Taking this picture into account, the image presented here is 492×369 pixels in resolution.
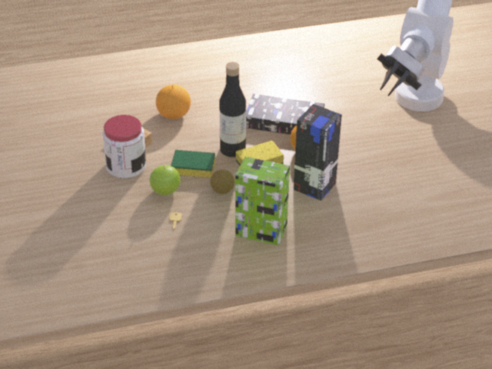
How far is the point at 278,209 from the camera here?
6.639 ft

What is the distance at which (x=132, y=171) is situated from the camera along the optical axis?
2233 millimetres

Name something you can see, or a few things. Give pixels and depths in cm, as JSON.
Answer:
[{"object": "box", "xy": [261, 200], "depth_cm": 202.2}, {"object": "bottle", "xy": [232, 113], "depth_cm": 222.4}]

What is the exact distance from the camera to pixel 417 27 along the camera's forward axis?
7.297ft

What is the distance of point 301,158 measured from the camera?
2152 mm

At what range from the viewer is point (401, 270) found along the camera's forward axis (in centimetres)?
205.6

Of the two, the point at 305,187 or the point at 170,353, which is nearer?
the point at 305,187

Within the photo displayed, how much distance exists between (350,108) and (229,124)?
35.9cm

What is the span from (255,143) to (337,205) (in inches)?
10.86

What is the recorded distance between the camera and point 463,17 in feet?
9.081

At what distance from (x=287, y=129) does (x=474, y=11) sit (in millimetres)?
768

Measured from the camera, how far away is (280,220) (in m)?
2.046

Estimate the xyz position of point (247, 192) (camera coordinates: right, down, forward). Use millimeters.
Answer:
(4, 16, 2020)

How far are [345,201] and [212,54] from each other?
0.640 metres

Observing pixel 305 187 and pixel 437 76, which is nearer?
pixel 305 187

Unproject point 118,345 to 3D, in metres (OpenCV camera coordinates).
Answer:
(-0.365, 0.459, 2.883)

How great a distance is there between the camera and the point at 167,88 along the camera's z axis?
93.52 inches

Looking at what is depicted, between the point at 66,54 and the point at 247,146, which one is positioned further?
the point at 66,54
